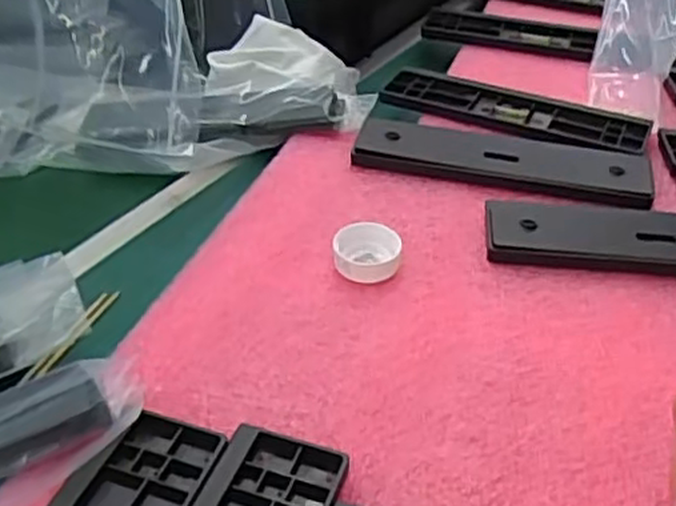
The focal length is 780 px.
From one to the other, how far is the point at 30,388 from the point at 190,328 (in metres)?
0.066

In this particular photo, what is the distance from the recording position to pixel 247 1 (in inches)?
20.62

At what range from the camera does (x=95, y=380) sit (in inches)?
11.41

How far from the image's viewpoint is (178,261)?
39.9 centimetres

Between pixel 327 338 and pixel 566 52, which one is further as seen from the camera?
pixel 566 52

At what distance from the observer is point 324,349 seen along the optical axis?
320 mm

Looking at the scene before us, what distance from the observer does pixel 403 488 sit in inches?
10.56

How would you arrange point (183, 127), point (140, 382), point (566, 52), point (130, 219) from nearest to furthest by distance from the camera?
point (140, 382) → point (183, 127) → point (130, 219) → point (566, 52)

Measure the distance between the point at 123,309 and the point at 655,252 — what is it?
0.250 m

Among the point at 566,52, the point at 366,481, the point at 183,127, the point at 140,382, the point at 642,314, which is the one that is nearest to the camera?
the point at 366,481

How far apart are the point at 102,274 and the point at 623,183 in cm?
26.9

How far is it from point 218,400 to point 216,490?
0.045m

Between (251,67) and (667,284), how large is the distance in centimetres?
28.0

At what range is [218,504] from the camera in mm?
257

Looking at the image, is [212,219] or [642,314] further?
[212,219]

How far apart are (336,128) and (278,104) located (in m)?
0.039

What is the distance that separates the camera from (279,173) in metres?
0.418

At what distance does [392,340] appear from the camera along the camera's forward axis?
0.324 m

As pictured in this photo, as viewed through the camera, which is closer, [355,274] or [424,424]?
[424,424]

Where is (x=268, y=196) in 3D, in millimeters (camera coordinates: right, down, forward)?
(-36, -29, 401)

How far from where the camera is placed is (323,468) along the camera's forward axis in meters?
0.276

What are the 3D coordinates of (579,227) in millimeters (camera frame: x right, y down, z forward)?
(119, -13, 379)

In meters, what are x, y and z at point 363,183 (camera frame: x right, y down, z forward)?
(0.014, -0.037, 0.415)
